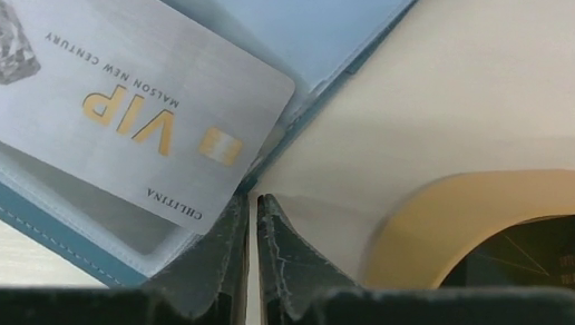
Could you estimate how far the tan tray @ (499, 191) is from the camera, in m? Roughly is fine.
0.14 m

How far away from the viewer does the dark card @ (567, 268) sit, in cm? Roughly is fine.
16 cm

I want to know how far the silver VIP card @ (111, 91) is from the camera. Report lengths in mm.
126 mm

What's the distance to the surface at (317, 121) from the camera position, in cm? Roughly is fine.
15 cm

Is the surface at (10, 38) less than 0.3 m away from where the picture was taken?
yes

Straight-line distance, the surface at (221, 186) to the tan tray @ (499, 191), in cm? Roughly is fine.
8 cm

